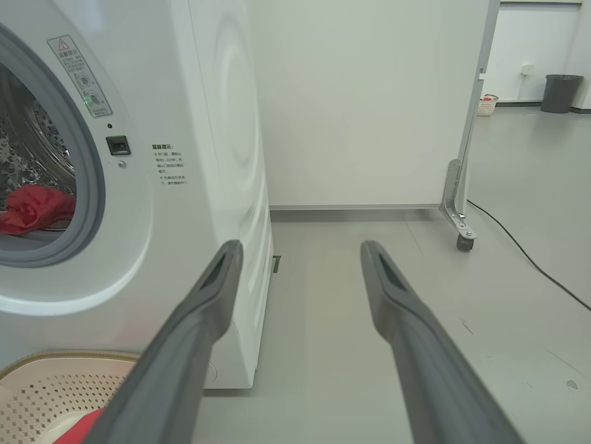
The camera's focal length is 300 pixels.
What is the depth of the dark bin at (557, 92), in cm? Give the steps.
Actual size ≈ 28.1 cm
Endpoints: (544, 90), (574, 96)
Size in pixels = √((574 - 544)² + (96 - 90)²) = 31 px
Distance = focal length · actual size / size in pixels = 300 · 28.1 / 31 = 271.9 cm
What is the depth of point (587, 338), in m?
0.597
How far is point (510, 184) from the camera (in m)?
1.294
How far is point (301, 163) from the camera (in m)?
0.927
